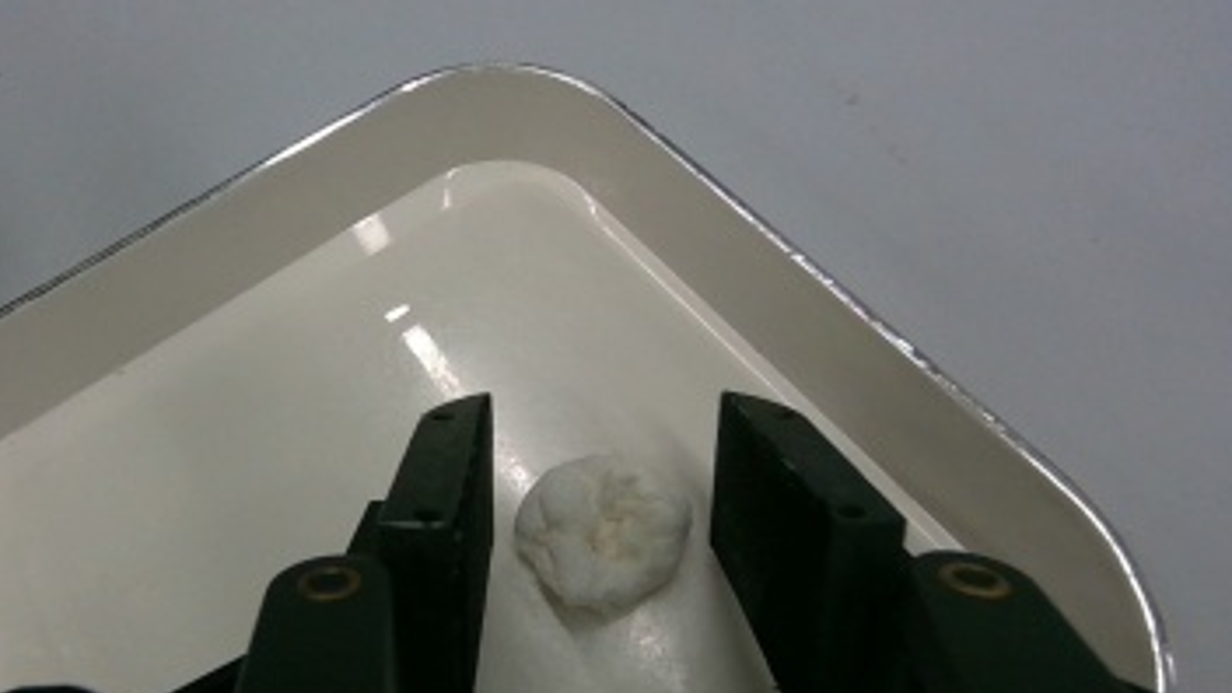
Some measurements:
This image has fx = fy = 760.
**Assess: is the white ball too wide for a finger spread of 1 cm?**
Yes.

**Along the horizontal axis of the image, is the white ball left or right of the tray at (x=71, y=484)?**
Right.

